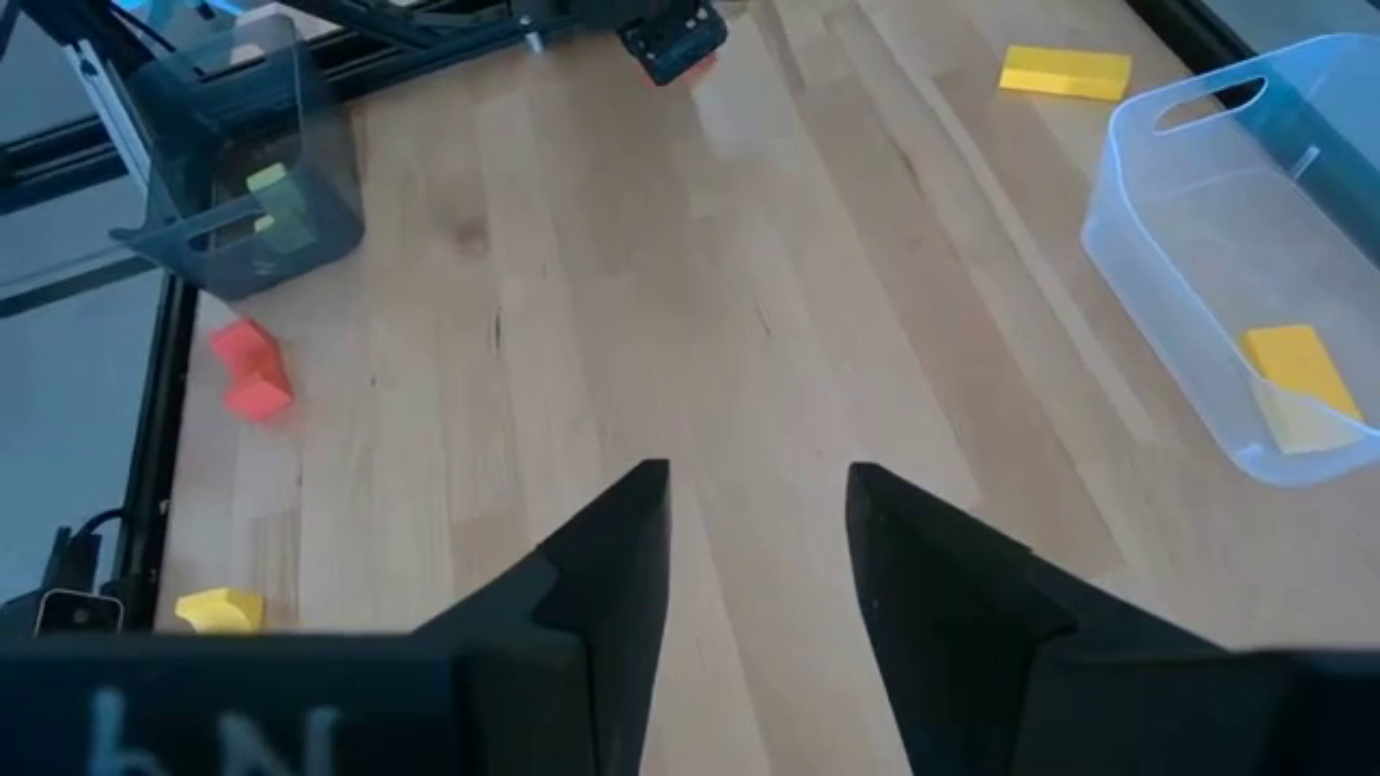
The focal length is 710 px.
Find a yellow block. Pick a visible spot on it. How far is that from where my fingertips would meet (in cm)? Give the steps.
Where the fingertips would meet: pixel (754, 508), depth ≈ 10.9 cm
Yellow block: pixel (1057, 72), depth ≈ 45.4 cm
Forward = object depth - fingertip depth = 45.4 - 10.9 = 34.5 cm
Right of the fingertips ≈ 23.1 cm
Down from the fingertips ≈ -22.5 cm
Distance = sqrt(forward^2 + right^2 + down^2) = sqrt(34.5^2 + 23.1^2 + (-22.5)^2) = 47.2 cm
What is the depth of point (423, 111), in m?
0.57
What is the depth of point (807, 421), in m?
0.39
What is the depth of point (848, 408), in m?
0.39
